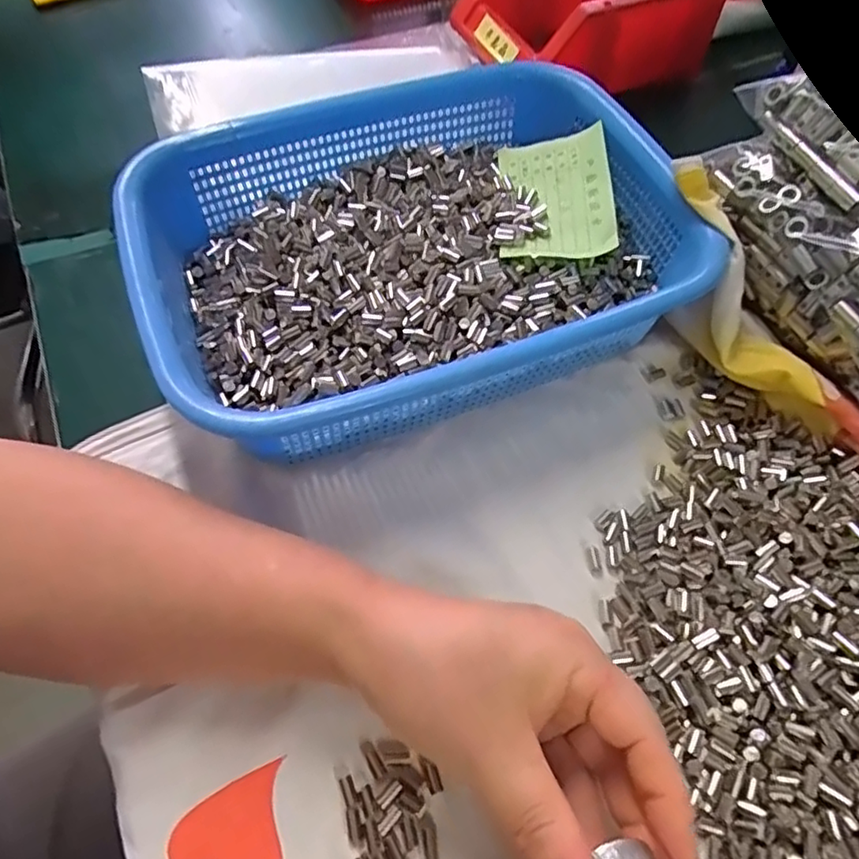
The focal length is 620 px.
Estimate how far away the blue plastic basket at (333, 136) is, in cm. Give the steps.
Edge pixels: (138, 330), (674, 178)
Actual span ≈ 30.8 cm
Apparent span = √((674 − 138)² + (330 − 178)²) = 557 px
Distance from the camera = focal length × actual span / apparent span = 620 × 30.8 / 557 = 34.3 cm
